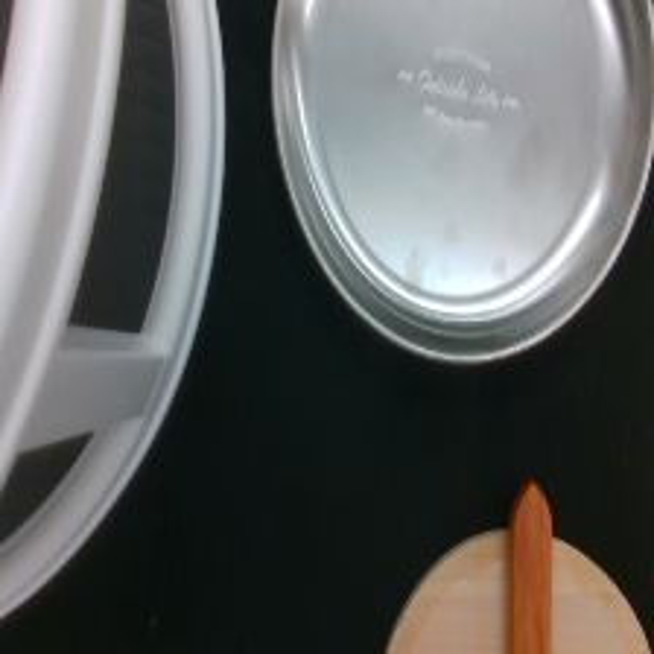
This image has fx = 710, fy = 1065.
**Question:** Could you estimate how far the plate located at <468, 176> is from the camera in inches? Answer in JSON.
**Answer:** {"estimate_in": 12.7}

**Question:** Camera-to-spot at <167, 42> range in inches? Answer in JSON.
**Answer:** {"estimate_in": 12.2}

**Question:** How far do you reckon the plate located at <468, 176> is from the disc located at <468, 605> in inches? Answer in JSON.
**Answer:** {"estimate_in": 5.0}

